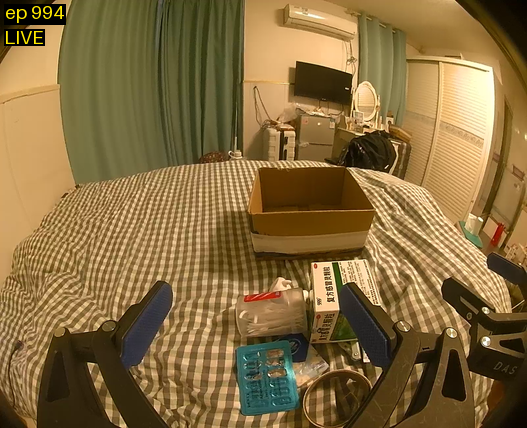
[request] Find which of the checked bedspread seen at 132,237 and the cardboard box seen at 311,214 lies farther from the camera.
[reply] checked bedspread
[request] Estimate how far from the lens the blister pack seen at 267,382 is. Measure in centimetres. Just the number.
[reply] 19.2
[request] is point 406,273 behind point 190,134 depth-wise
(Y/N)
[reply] N.
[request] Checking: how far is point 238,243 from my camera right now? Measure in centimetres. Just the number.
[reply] 42.8
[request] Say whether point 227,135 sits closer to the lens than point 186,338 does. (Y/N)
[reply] N.
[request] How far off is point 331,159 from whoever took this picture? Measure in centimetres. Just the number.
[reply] 167.7
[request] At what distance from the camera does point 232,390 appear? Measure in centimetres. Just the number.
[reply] 18.6
